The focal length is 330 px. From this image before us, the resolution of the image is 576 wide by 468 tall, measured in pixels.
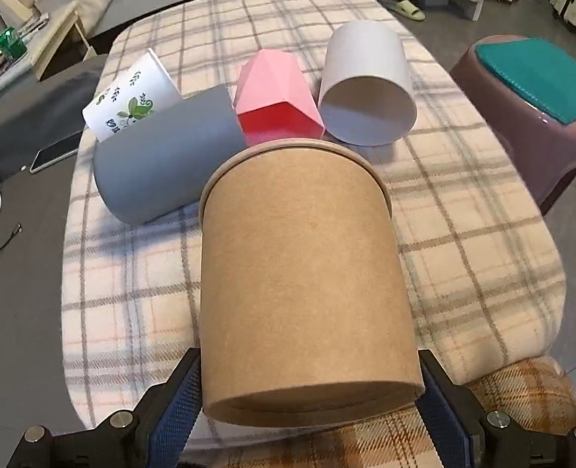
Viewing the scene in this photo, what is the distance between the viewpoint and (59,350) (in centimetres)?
38.9

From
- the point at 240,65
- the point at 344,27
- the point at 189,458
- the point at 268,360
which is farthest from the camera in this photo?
the point at 240,65

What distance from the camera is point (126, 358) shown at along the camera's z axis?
0.186 m

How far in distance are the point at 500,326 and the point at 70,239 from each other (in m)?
0.331

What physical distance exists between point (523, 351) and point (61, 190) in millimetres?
714

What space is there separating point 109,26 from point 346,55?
1.288 metres

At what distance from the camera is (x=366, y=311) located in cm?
8.4

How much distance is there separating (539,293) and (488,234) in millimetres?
58

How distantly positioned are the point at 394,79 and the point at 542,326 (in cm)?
19.4

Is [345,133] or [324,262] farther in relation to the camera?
[345,133]

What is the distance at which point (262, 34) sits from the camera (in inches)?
13.30

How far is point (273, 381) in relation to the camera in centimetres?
7.4

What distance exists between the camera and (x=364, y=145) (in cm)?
24.2

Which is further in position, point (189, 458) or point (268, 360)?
point (189, 458)

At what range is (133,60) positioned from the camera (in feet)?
1.155

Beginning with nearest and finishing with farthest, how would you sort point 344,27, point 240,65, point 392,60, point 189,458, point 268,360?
point 268,360 → point 189,458 → point 392,60 → point 344,27 → point 240,65

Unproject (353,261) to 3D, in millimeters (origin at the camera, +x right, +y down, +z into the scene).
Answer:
(19, 8, 92)

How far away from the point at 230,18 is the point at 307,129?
29.6 centimetres

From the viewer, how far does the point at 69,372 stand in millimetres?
184

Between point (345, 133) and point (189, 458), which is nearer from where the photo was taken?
point (189, 458)

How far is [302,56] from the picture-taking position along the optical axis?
0.307 m

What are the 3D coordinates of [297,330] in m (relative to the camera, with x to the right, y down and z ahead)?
(0.002, 0.024, 0.079)

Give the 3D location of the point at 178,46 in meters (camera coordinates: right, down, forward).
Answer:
(-0.140, -0.239, 0.349)
